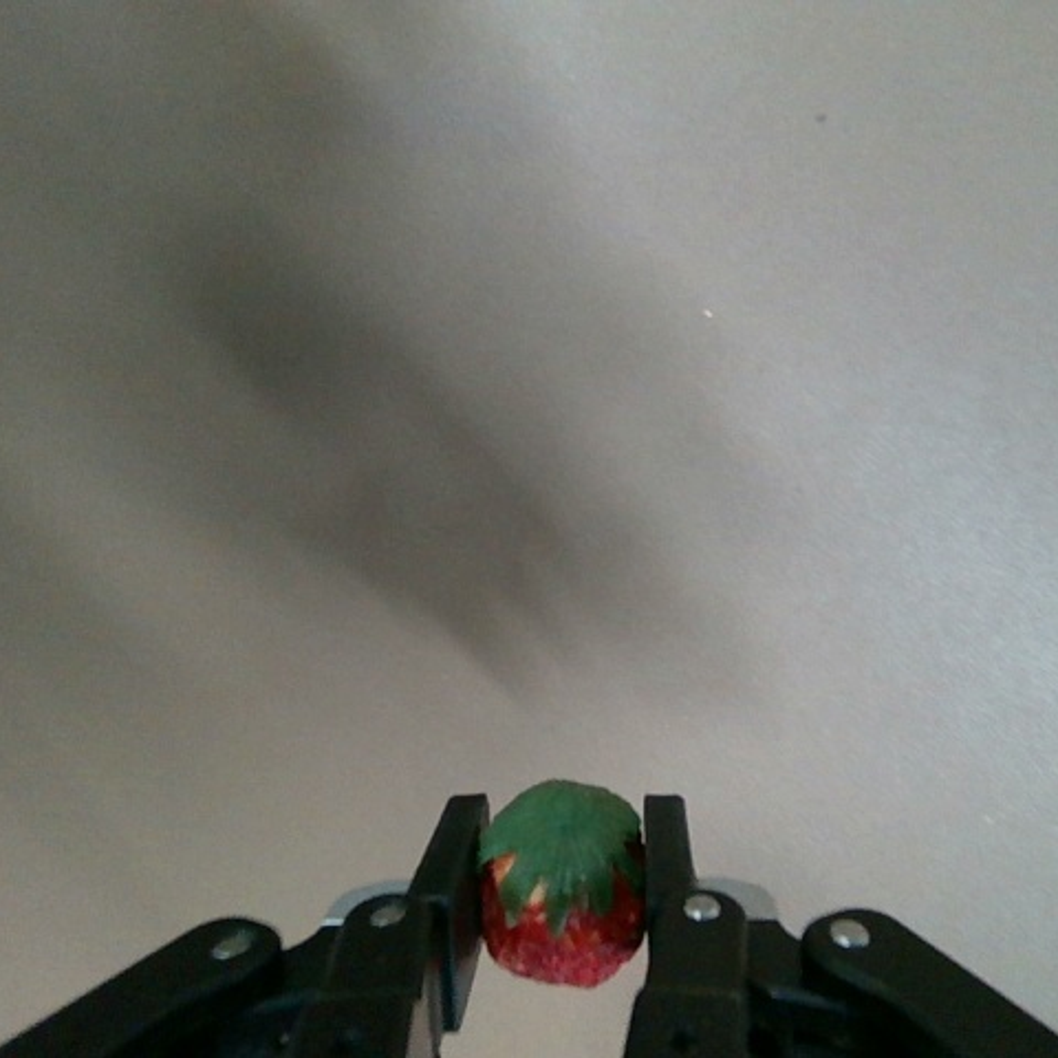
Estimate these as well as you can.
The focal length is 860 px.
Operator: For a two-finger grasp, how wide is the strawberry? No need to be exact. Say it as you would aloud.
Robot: Twenty-six millimetres
